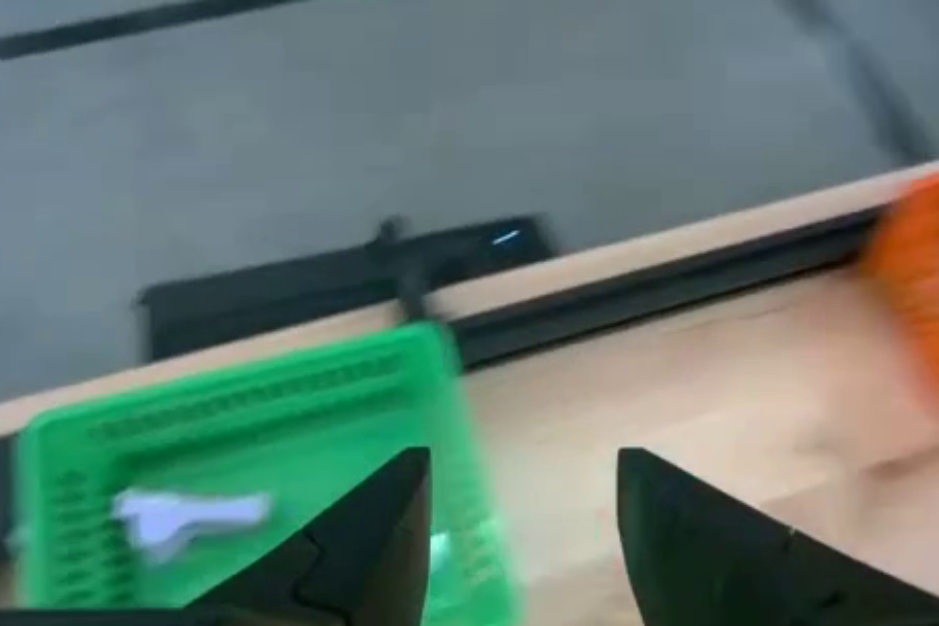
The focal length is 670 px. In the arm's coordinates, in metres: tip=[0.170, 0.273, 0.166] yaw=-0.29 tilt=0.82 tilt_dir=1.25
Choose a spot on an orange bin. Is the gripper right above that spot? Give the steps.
Orange bin: at (937, 289)
Spot straight below the gripper: (490, 585)
Offset right in the image ≈ 0.196 m
Offset up in the image ≈ 0.122 m
Image right, in the arm's axes = (cos(yaw), sin(yaw)) = (cos(-0.29), sin(-0.29)) = (0.958, -0.286)
Image up, in the arm's axes = (-sin(yaw), cos(yaw)) = (0.286, 0.958)
Move = offset right × image right + offset up × image up = 0.196 × (0.958, -0.286) + 0.122 × (0.286, 0.958) = (0.223, 0.061) m
Goal = tip + move = (0.170, 0.273) + (0.223, 0.061) = (0.393, 0.334) m
Distance to move = √(0.223² + 0.061²) = 0.231 m
Lined up (within 0.02 m)? 0.231 ≥ 0.02, so no
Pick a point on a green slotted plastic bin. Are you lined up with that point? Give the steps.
Green slotted plastic bin: at (287, 425)
Spot straight below the gripper: (490, 585)
Offset right in the image ≈ -0.081 m
Offset up in the image ≈ 0.070 m
Image right, in the arm's axes = (cos(yaw), sin(yaw)) = (cos(-0.29), sin(-0.29)) = (0.958, -0.286)
Image up, in the arm's axes = (-sin(yaw), cos(yaw)) = (0.286, 0.958)
Move = offset right × image right + offset up × image up = -0.081 × (0.958, -0.286) + 0.070 × (0.286, 0.958) = (-0.058, 0.090) m
Goal = tip + move = (0.170, 0.273) + (-0.058, 0.090) = (0.112, 0.363) m
Distance to move = √((-0.058)² + 0.090²) = 0.107 m
Lined up (within 0.02 m)? 0.107 ≥ 0.02, so no
